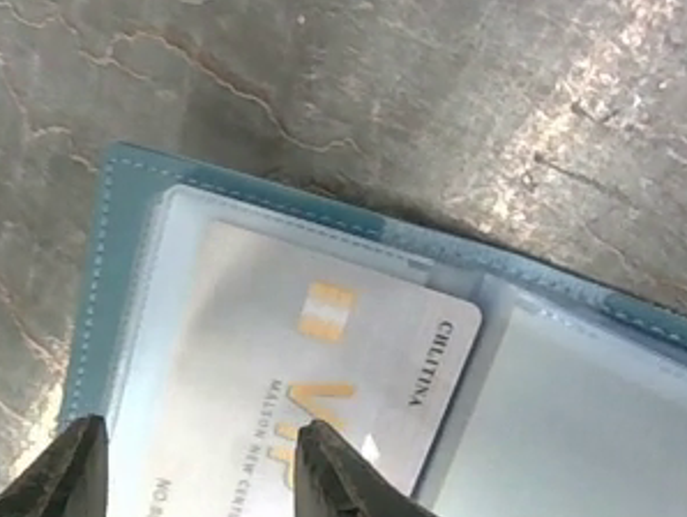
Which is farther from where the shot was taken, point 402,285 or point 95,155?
point 95,155

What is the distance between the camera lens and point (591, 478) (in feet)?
0.528

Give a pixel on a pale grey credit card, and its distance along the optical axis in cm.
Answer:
[282, 411], 18.2 cm

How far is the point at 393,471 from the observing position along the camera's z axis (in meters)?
0.177

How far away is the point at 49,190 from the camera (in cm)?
23.5

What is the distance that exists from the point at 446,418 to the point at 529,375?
18 millimetres

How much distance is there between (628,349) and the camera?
15.9 centimetres

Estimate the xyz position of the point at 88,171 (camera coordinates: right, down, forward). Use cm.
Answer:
(-6.5, -2.2, 22.7)

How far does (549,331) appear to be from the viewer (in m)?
0.164

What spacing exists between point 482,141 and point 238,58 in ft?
0.194

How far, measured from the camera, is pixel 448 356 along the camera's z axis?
0.170 meters

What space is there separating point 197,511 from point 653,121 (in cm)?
11.7

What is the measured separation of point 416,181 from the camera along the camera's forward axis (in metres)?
0.184

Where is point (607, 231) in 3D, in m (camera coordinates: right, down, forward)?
(0.045, -0.004, 0.167)

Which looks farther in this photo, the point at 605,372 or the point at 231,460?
the point at 231,460

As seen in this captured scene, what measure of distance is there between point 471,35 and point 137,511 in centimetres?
12.0

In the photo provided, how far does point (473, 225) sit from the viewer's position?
0.179 meters

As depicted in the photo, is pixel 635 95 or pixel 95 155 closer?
pixel 635 95
